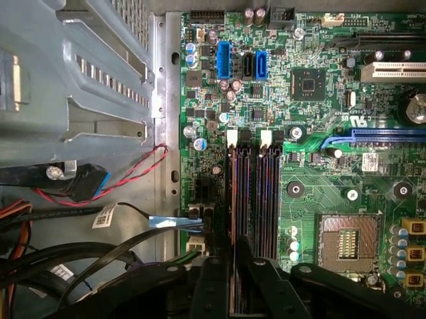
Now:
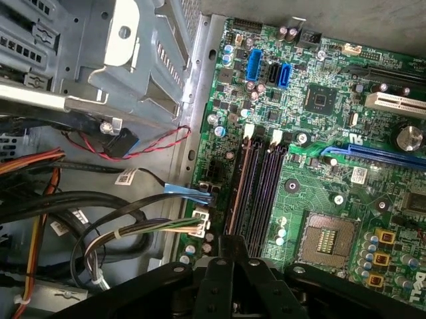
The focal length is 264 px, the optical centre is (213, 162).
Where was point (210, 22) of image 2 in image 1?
[165, 22]
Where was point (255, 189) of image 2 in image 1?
[254, 202]
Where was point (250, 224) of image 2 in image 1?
[256, 242]
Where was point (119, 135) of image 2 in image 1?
[78, 176]
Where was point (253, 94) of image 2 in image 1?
[229, 93]
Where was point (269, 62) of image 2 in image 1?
[241, 54]
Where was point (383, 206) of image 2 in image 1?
[404, 191]
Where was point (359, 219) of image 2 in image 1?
[380, 212]
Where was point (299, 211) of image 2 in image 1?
[309, 216]
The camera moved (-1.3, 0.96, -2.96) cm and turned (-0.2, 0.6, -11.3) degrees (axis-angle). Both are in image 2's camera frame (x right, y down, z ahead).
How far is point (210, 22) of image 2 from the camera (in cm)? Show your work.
Match in image 1: (165, 22)
Lens distortion: small
With the camera's turn undone = (165, 22) rotated by (0.2, -0.6, 11.3) degrees = (191, 14)
Parallax in x = 191 - 210 = -19 px
Pixels from centre = 191 - 213 = -22 px
Depth = (focal length * move right - pixels from centre * move ahead) / parallax = (264 * (-1.3) - (-22) * (-2.96)) / (-19) = (-343.2 - 65.12) / (-19) = -408.32 / (-19) = 21.5 cm
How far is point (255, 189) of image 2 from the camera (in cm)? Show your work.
Match in image 1: (254, 202)
Lens distortion: small
With the camera's turn undone = (254, 202) rotated by (0.2, -0.6, 11.3) degrees = (243, 208)
Parallax in y = 208 - 189 = 19 px
Pixels from centre = 208 - 162 = 46 px
Depth = (focal length * move down - pixels from centre * move ahead) / parallax = (264 * 0.96 - 46 * (-2.96)) / 19 = (253.44 - (-136.16)) / 19 = 389.6 / 19 = 20.5 cm
